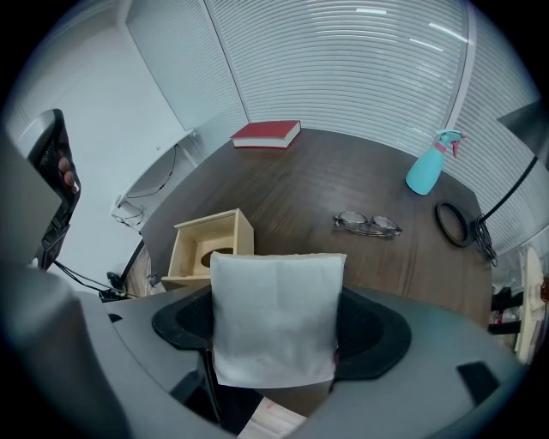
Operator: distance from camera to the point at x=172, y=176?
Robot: From where the picture was taken, the point at x=172, y=176 is about 130.0 centimetres away.
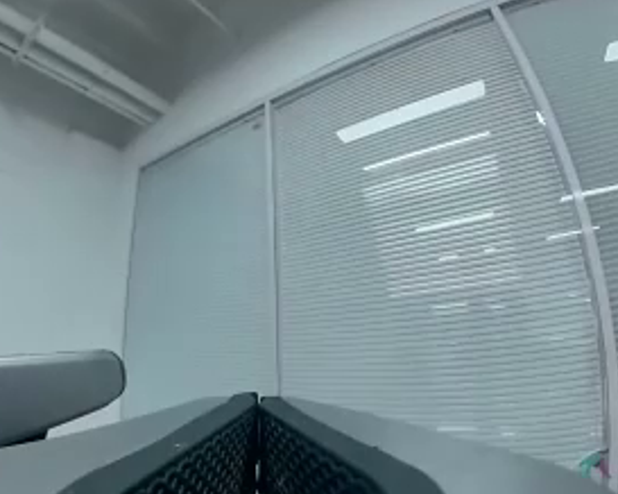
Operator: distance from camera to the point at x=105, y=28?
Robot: From where the picture was taken, the point at x=105, y=28 is about 186.9 centimetres away.
